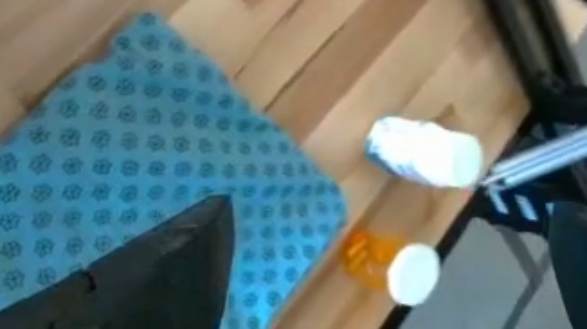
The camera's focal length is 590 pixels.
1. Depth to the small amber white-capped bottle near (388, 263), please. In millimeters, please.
About 430 millimeters
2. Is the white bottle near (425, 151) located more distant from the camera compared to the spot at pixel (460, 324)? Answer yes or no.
No
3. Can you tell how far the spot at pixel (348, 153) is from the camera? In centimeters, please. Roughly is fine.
About 46 centimeters
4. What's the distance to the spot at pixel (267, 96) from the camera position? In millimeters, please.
About 411 millimeters
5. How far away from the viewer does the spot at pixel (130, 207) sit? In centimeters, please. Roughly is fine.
About 34 centimeters
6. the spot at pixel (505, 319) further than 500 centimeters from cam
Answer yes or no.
No
